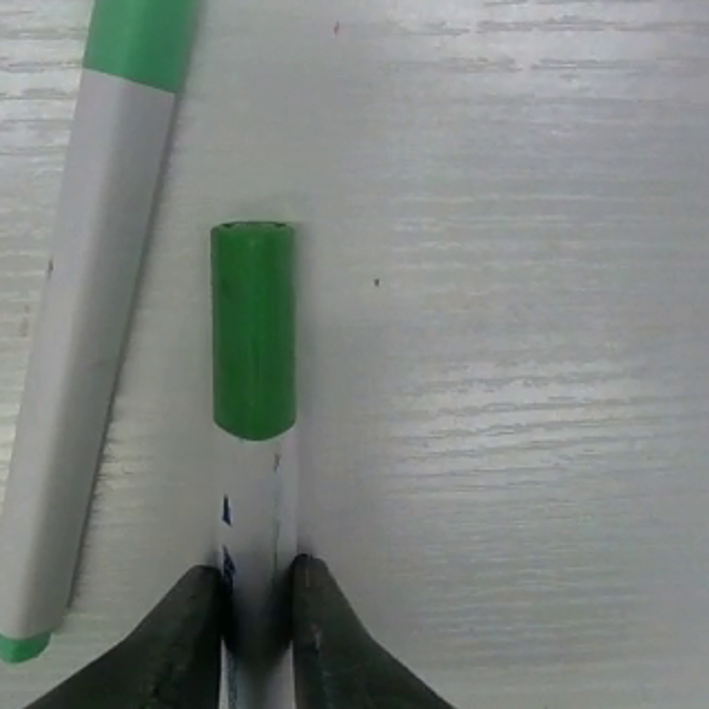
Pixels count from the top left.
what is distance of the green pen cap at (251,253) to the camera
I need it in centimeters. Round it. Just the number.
12
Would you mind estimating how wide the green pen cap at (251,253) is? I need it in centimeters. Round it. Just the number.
1
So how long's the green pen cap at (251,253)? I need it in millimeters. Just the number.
31
